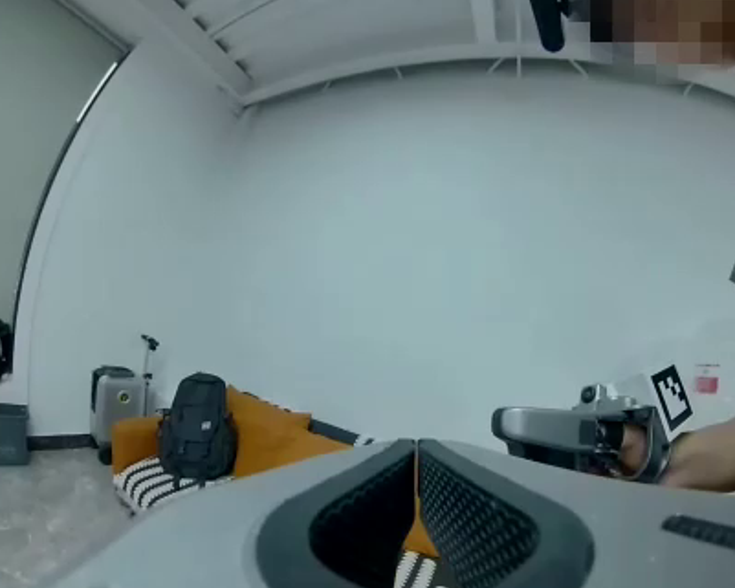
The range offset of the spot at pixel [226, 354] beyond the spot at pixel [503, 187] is 0.49 m.
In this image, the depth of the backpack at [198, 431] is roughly 0.97 m.
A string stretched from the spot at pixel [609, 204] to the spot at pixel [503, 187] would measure 0.47 m.
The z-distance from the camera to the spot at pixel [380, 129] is 1.42 m.
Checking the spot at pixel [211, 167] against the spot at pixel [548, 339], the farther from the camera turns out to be the spot at pixel [211, 167].
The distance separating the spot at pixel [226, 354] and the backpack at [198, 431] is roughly 0.64 m.
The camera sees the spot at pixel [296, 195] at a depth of 1.57 m.
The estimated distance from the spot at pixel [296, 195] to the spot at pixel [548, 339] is 1.49 m.
